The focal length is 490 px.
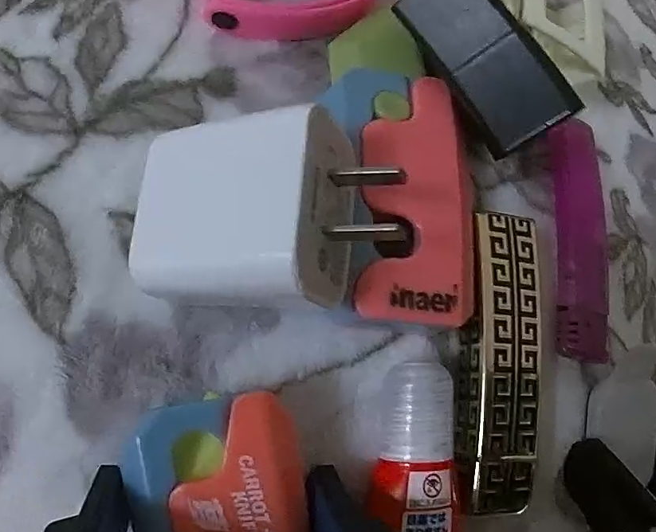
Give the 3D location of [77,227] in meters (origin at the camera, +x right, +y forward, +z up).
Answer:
(-0.067, 0.121, 0.012)

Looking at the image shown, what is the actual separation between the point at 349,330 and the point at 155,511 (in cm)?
6.7

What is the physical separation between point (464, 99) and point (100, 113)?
102 mm

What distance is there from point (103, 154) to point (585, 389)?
16.3 centimetres

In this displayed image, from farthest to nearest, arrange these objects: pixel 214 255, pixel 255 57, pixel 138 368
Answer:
pixel 255 57 > pixel 138 368 > pixel 214 255

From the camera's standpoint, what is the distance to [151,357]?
11.7cm

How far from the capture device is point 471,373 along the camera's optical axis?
12.3 cm

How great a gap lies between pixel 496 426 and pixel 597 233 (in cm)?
7.4

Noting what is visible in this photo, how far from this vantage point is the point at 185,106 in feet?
0.44

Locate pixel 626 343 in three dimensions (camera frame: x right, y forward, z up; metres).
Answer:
(0.106, 0.148, -0.021)

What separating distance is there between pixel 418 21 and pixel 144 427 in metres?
0.12

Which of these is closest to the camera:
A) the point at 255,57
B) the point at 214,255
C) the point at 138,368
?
the point at 214,255

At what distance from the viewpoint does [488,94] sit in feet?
0.39

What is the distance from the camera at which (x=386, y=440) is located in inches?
4.54

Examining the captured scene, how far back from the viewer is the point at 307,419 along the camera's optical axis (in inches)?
4.79

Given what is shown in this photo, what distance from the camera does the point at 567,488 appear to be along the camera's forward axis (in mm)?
132

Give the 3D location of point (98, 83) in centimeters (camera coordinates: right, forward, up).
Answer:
(-6.6, 13.2, 5.9)

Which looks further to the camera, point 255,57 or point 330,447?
point 255,57

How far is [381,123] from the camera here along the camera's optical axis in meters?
0.12

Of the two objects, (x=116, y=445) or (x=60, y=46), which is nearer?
(x=116, y=445)

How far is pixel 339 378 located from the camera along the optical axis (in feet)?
0.41

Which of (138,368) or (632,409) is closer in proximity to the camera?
(138,368)
